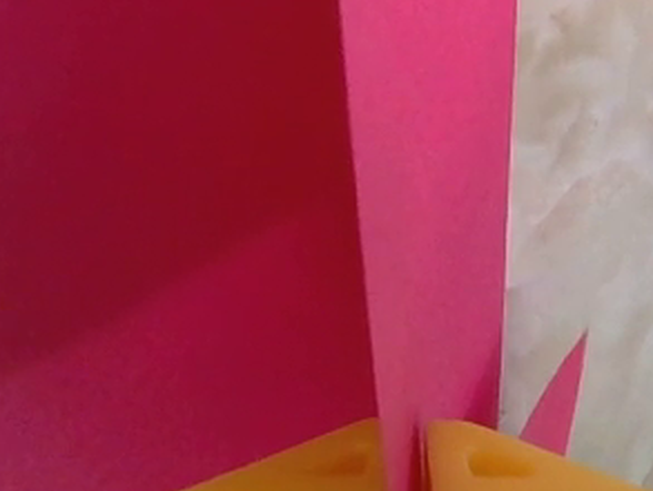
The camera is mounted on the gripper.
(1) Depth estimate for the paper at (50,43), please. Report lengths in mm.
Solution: Roughly 94 millimetres.
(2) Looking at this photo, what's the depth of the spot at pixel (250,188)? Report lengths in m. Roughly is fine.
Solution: Roughly 0.11 metres.
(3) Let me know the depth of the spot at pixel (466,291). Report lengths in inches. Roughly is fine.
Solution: Roughly 5 inches.
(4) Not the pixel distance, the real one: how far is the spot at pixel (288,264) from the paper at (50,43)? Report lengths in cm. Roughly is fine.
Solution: Roughly 4 centimetres.
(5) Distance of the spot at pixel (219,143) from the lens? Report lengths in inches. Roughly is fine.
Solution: Roughly 4 inches.
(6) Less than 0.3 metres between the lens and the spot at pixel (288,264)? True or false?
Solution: True.
